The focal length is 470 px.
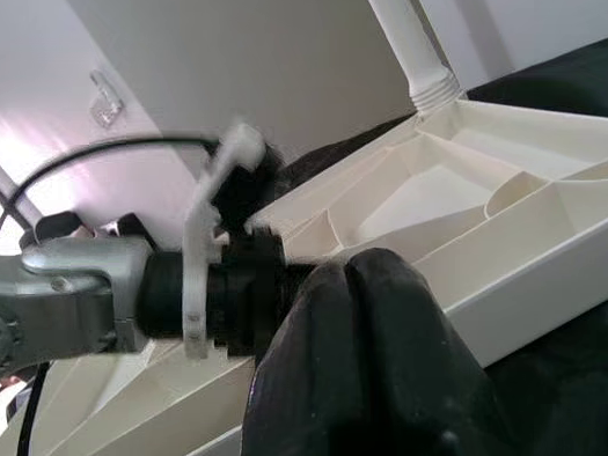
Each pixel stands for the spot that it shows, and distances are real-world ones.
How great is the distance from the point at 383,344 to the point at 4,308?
206 mm

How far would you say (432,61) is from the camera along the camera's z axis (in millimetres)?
468

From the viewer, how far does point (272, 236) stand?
25.0 cm

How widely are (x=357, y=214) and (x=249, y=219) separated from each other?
194 millimetres

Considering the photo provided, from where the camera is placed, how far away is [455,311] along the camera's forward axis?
174 mm

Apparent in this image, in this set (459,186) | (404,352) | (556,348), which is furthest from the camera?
(459,186)

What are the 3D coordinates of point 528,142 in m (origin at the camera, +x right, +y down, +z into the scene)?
(0.160, -0.061, 0.329)

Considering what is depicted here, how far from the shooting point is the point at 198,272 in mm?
226

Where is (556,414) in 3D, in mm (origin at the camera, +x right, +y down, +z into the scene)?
(90, 67, 164)

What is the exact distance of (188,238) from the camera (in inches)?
9.00

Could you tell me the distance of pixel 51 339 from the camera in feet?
0.721

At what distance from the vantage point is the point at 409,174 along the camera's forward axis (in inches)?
16.89

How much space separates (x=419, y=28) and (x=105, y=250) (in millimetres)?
381

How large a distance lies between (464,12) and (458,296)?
0.469 metres

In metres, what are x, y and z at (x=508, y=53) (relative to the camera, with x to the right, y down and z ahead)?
(0.243, -0.206, 0.548)

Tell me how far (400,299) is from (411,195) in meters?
0.345

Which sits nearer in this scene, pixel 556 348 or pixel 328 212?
pixel 556 348

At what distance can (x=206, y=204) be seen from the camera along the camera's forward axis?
0.227 meters

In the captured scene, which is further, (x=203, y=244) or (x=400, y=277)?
(x=203, y=244)

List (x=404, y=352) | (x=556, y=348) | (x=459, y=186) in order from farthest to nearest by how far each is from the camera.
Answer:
(x=459, y=186) > (x=556, y=348) > (x=404, y=352)

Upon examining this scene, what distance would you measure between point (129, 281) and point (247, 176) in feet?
0.248

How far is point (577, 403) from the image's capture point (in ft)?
0.538

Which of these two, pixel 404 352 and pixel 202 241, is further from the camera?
pixel 202 241
